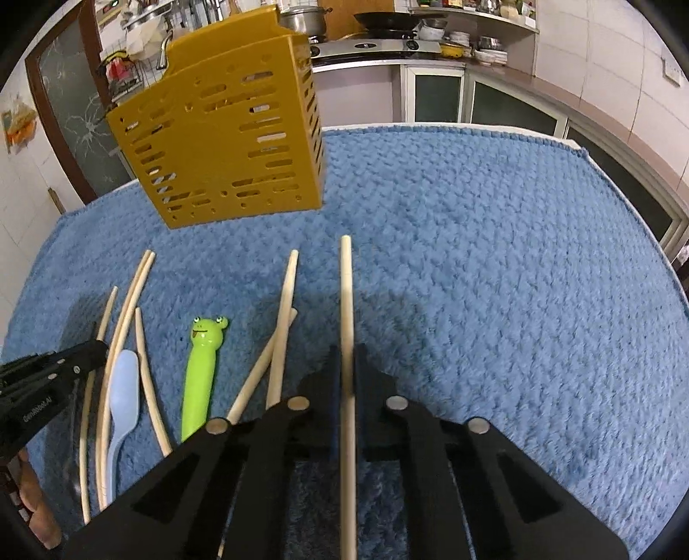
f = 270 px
(1) Is the spot at (x=399, y=189) more remote from the camera than the spot at (x=308, y=386)? Return JSON.
Solution: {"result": true}
(2) How far is the spot at (x=439, y=197) from where the picture was taken in meters? Return JSON.
Solution: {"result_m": 0.192}
(3) Checking: how far is the spot at (x=454, y=127) from my camera right now in meters? Return JSON.
Solution: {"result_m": 0.266}
(4) What is the depth value of the spot at (x=449, y=72) in meters? Return JSON.
Solution: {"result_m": 0.791}
